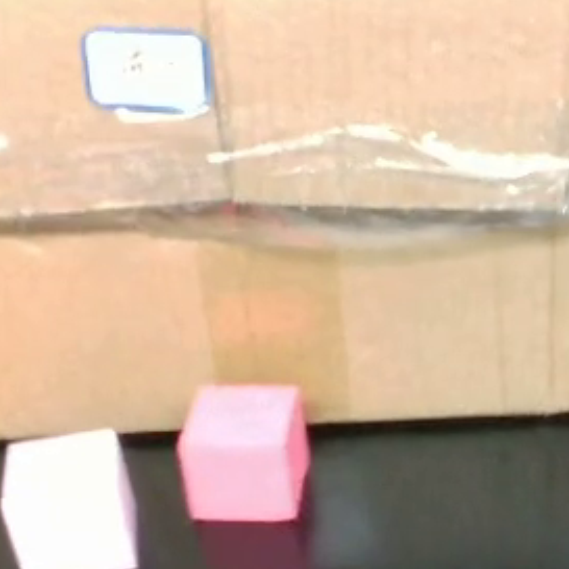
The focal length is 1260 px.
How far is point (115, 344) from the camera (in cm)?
47.3
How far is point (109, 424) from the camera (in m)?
0.495
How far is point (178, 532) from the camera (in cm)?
45.4
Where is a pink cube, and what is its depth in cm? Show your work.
Position in the image: (246, 438)
Edges: (243, 386), (243, 520)
Apparent size = 520 − 386 = 134 px
Actual size ≈ 4.9 cm
Depth = focal length × actual size / apparent size = 1260 × 4.9 / 134 = 46.1 cm
